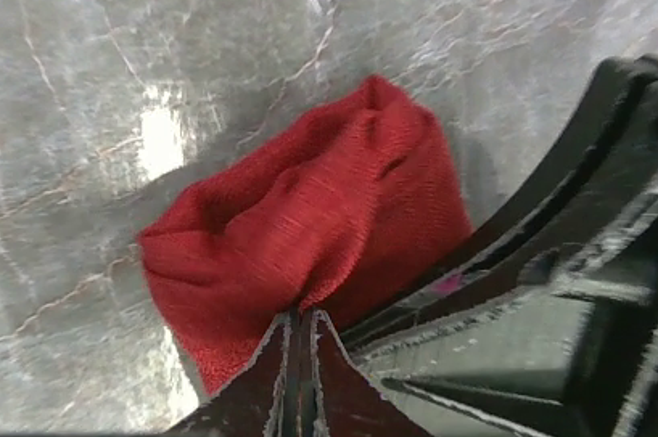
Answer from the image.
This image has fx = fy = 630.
<question>How wide does the cloth at pixel column 329, row 220 measure? Tell me briefly.</question>
<answer>roughly 1.9 inches</answer>
<question>how big is the cloth at pixel column 329, row 220 lengthwise
Tell me briefly.</question>
<answer>Somewhere around 3.2 inches.</answer>
